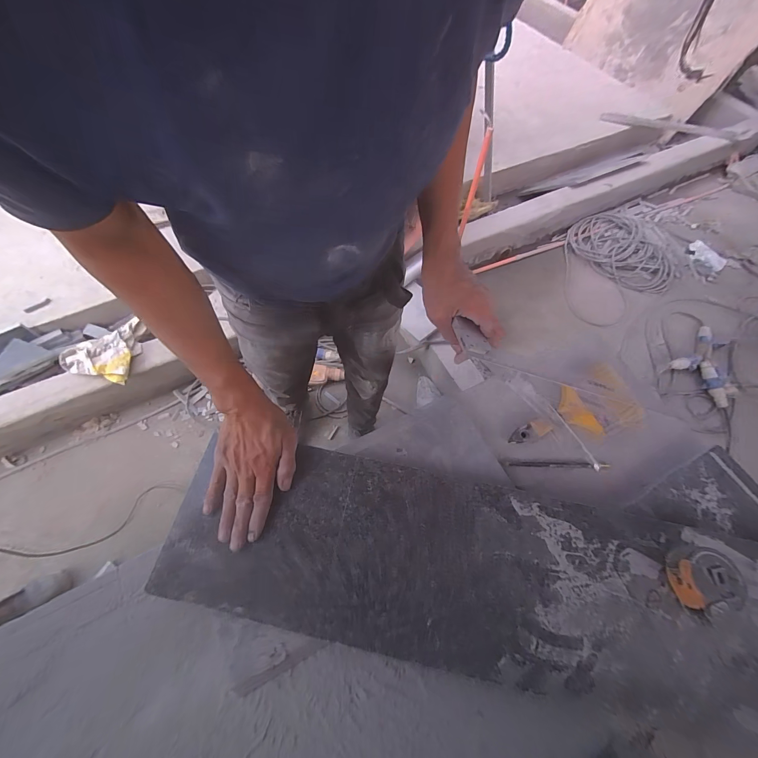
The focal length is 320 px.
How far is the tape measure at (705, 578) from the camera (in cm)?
39.6
